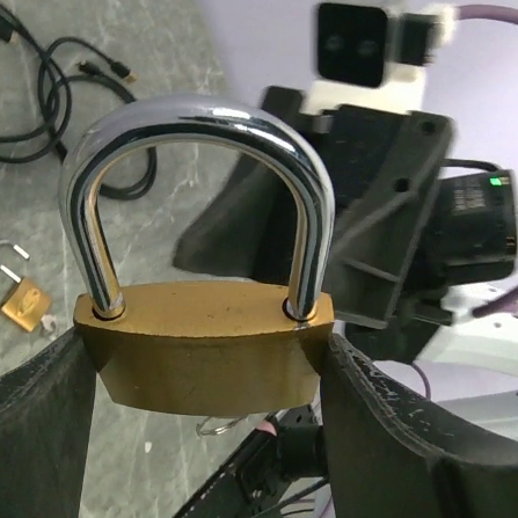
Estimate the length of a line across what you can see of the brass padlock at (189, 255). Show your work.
True size ~ 5.5 cm
Opposite edges: (75, 255), (327, 255)
Apparent size = 327 - 75 = 252 px
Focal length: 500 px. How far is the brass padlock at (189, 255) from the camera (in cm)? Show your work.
Depth = focal length * true size / apparent size = 500 * 5.5 / 252 = 10.9 cm
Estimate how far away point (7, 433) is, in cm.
8.1
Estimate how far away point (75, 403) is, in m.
0.115
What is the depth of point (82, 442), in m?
0.122
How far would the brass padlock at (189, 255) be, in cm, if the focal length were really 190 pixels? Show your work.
Depth = focal length * true size / apparent size = 190 * 5.5 / 252 = 4.1 cm
